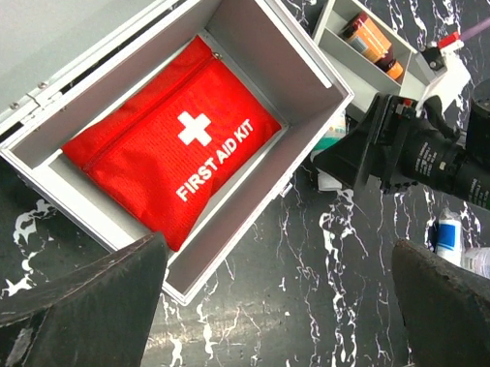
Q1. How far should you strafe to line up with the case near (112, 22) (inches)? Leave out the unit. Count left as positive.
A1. 5

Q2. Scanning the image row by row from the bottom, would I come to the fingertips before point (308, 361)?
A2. no

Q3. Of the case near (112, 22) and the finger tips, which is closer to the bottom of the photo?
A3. the finger tips

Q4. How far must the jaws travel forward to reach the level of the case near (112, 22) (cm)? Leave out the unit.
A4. 19

